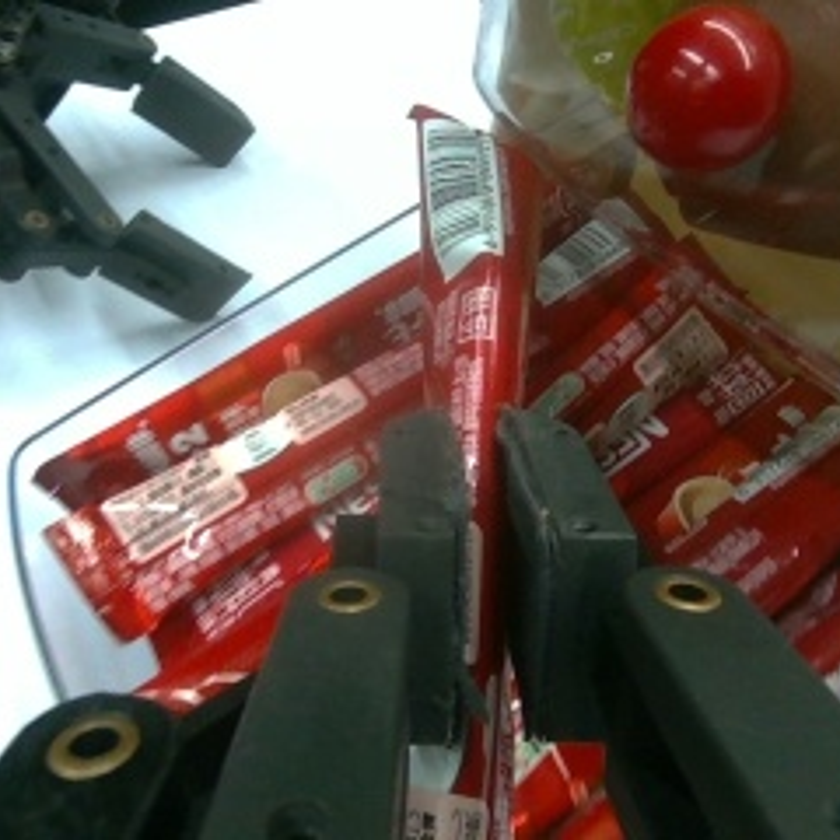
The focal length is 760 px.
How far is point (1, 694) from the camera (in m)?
0.18
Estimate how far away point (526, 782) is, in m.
0.10
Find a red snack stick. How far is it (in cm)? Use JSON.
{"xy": [362, 323], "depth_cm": 16.0}
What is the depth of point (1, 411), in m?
0.22
